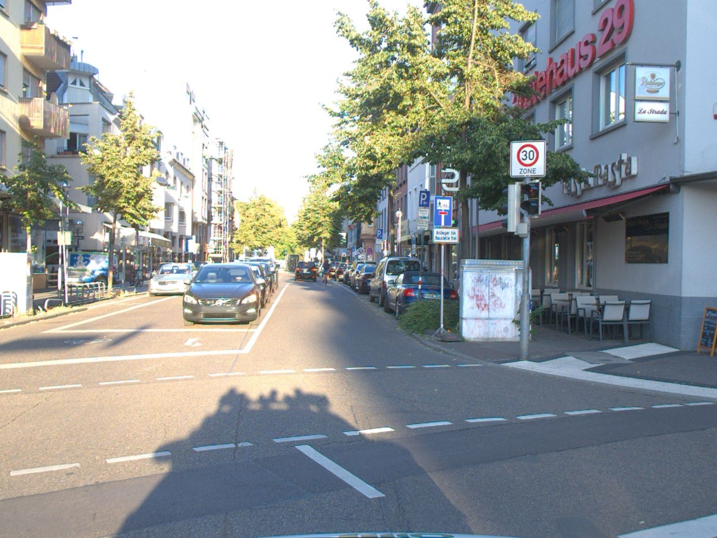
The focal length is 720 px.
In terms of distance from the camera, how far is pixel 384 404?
7841mm

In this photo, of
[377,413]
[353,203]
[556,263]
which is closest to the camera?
[377,413]

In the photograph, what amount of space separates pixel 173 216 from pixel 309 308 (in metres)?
45.4

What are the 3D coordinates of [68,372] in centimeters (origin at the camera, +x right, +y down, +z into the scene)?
(-401, 136, 1000)

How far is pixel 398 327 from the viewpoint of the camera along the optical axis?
17.6m

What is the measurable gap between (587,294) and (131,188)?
21556 millimetres

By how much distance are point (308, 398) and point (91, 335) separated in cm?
848

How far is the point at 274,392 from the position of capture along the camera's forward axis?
841 cm

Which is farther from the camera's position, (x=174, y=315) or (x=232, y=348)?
(x=174, y=315)

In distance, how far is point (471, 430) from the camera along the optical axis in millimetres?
6703

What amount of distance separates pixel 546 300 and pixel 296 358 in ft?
31.1

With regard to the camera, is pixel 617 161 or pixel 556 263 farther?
pixel 556 263

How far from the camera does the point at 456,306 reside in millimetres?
17231

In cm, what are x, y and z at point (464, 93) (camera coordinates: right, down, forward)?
(261, -409, 1771)

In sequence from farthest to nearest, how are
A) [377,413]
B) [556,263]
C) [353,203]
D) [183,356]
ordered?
[353,203] > [556,263] > [183,356] > [377,413]

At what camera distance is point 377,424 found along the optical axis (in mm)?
6845

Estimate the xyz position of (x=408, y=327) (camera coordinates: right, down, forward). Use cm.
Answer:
(120, 135, 1737)

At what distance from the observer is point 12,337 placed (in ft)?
49.2

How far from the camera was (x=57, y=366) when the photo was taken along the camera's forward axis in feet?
34.2

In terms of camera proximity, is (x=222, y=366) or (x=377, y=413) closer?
(x=377, y=413)

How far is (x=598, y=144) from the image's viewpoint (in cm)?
1831

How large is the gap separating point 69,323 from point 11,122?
644 inches

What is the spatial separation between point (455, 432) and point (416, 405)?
1215 millimetres
